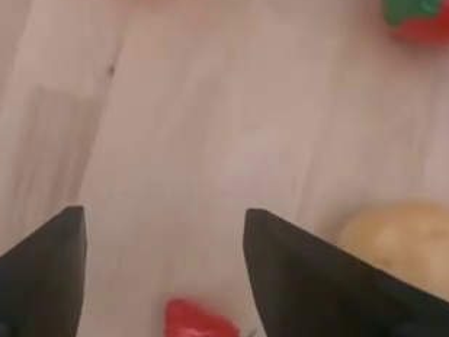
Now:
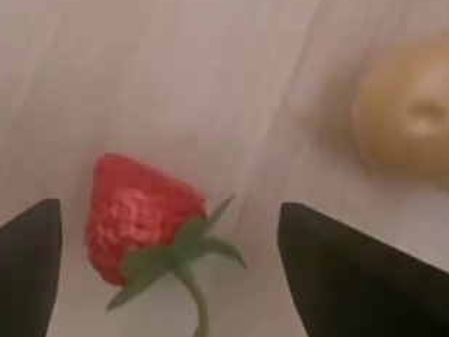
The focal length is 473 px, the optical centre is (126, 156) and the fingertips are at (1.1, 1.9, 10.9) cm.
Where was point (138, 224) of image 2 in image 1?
out of view
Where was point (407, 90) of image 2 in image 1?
[370, 247]
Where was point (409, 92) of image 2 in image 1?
[371, 248]
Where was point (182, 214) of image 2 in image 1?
out of view
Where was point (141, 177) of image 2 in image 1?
[196, 319]
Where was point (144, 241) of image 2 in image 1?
out of view
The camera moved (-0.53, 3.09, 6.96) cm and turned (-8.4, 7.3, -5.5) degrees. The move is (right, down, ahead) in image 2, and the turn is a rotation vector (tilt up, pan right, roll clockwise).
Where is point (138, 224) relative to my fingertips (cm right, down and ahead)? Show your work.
Same point in image 1: out of view, so can't triangulate
Estimated depth ≈ 11.3 cm
Right of the camera = (x - centre x) · depth / focal length = (138 - 126) · 11.3 / 473 = 0.3 cm
Down from the camera = (y - centre y) · depth / focal length = (224 - 156) · 11.3 / 473 = 1.6 cm
From the fingertips = (right, down, depth) - fingertips = (0.3, 1.6, 11.3) - (1.1, 1.9, 10.9) = (-0.8, -0.3, 0.4) cm
Between the fingers? yes
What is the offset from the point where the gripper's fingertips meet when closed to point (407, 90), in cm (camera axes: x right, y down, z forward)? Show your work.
Same point in image 1: (370, 247)
Lens distortion: small
Without the rotation = (370, 247) rotated by (8.4, -7.3, 5.5) degrees = (288, 192)
Parallax in x = 288 - 407 = -119 px
Pixels from centre = 288 - 126 = 162 px
Depth = (focal length · move right - pixels from centre · move ahead) / parallax = (473 · (-0.53) - 162 · 6.96) / (-119) = (-250.69 - 1127.52) / (-119) = -1378.21 / (-119) = 11.6 cm
Right of the camera = (x - centre x) · depth / focal length = (407 - 126) · 11.6 / 473 = 6.9 cm
Down from the camera = (y - centre y) · depth / focal length = (90 - 156) · 11.6 / 473 = -1.6 cm
From the fingertips = (right, down, depth) - fingertips = (6.9, -1.6, 11.6) - (1.1, 1.9, 10.9) = (5.8, -3.5, 0.7) cm
Between the fingers? no
